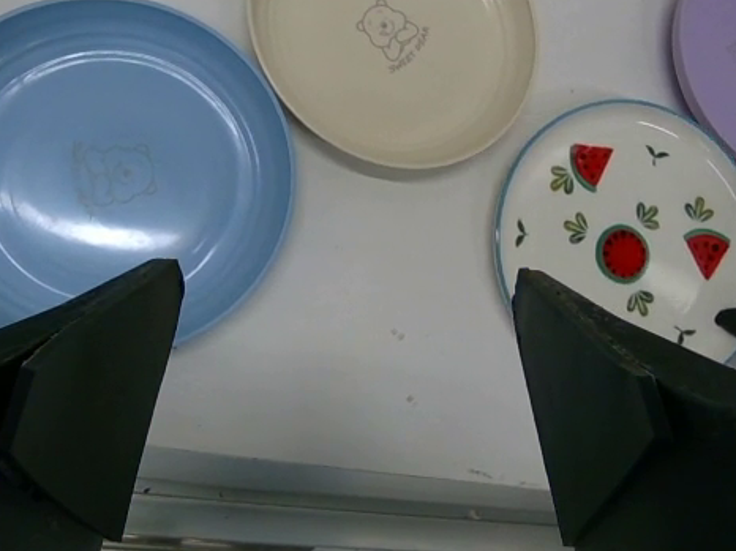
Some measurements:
| fingers to the blue plate at x=95, y=136 forward along the tool axis | 6.6 in |
| the blue plate at x=95, y=136 side-to-side offset from the jaws | 5.8 in to the left |
